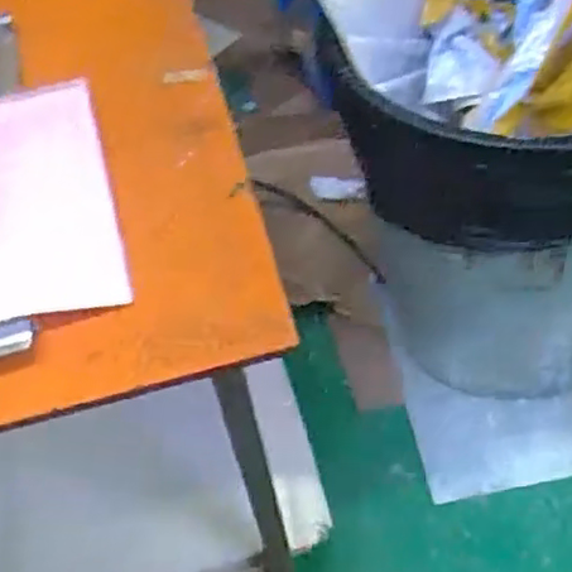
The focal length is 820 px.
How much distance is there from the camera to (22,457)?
1.01m

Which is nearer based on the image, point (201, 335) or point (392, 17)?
point (201, 335)

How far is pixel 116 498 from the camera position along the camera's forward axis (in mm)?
1018

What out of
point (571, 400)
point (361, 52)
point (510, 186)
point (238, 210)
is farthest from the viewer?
point (571, 400)

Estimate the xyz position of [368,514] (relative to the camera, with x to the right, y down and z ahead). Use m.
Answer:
(0.123, 0.341, 1.216)

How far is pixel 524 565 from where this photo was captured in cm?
110.7

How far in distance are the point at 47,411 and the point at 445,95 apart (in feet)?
2.18

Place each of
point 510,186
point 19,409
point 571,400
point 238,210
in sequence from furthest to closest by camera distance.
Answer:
1. point 571,400
2. point 510,186
3. point 238,210
4. point 19,409

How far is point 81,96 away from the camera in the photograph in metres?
0.81

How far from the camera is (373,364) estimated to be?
1.49m

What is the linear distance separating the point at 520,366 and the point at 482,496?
0.20 metres

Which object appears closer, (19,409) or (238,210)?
(19,409)

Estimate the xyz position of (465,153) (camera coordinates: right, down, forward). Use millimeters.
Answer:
(203, -150, 911)

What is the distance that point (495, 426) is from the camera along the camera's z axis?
1303 millimetres

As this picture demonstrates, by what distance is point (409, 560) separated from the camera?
1.16 m

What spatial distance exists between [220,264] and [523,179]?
402 mm

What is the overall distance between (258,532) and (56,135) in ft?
1.67

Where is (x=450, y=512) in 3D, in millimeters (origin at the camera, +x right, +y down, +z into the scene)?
(241, 332, 1187)

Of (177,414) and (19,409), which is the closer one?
(19,409)

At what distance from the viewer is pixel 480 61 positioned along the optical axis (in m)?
1.02

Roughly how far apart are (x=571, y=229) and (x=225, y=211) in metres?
0.46

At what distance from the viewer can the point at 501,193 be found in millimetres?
942

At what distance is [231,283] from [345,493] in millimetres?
665
